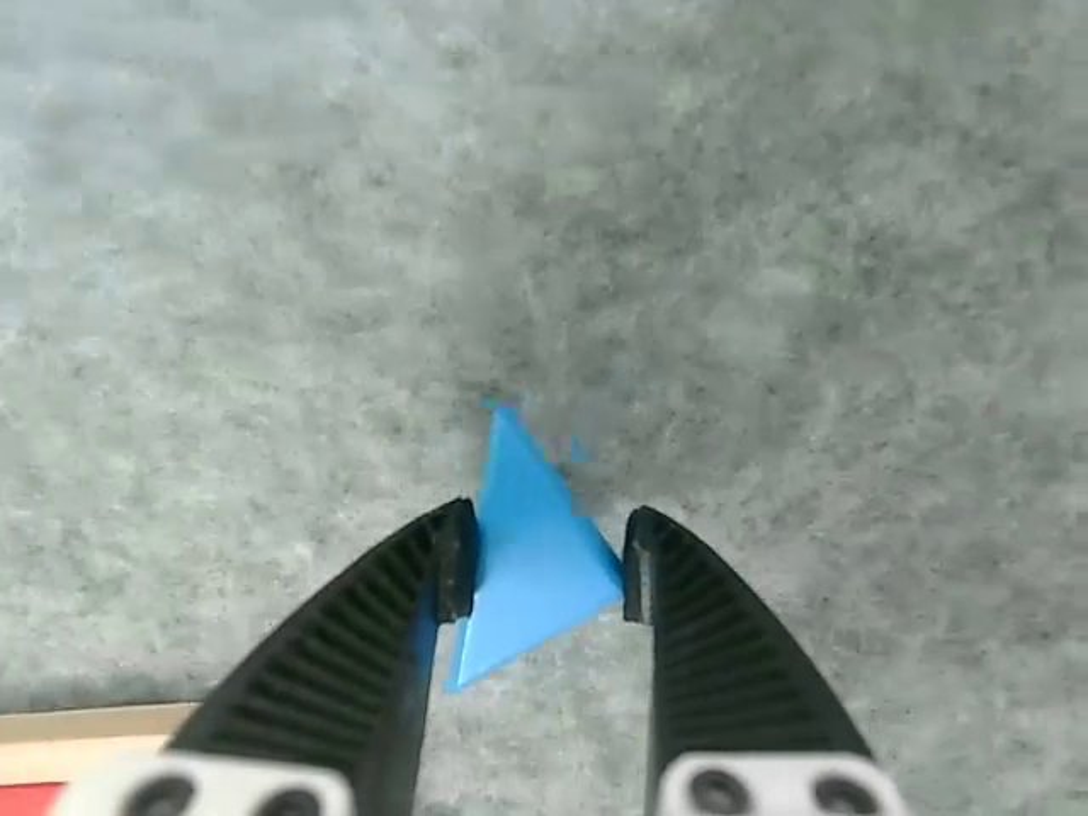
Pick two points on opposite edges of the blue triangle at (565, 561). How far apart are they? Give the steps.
True size ~ 2.2 cm
Endpoints: (480, 548), (619, 570)
Size in pixels = sqrt((619 - 480)**2 + (570 - 548)**2) = 141 px
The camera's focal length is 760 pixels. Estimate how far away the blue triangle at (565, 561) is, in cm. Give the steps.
Distance from the camera = focal length * true size / size in pixels = 760 * 2.2 / 141 = 11.9 cm
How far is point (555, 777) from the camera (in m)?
0.152
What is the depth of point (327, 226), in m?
0.120
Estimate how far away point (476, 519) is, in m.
0.122
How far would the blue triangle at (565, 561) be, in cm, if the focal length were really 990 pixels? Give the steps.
Distance from the camera = focal length * true size / size in pixels = 990 * 2.2 / 141 = 15.4 cm
